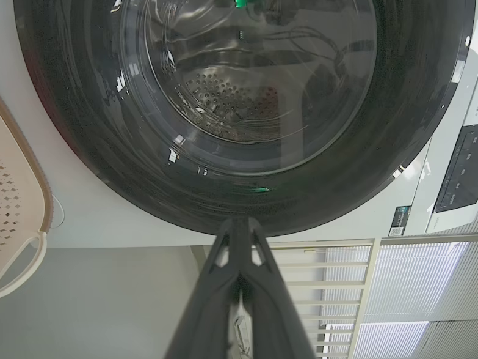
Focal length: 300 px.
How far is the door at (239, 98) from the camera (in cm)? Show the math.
Real size ≈ 48.8 cm
Edge pixels: (39, 98), (451, 98)
Size in the image = 451 - 39 = 412 px
Distance from the camera = focal length × real size / size in the image = 300 × 48.8 / 412 = 35.5 cm
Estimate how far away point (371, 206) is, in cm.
46.7
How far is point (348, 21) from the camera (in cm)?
34.2
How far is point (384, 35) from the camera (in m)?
0.32
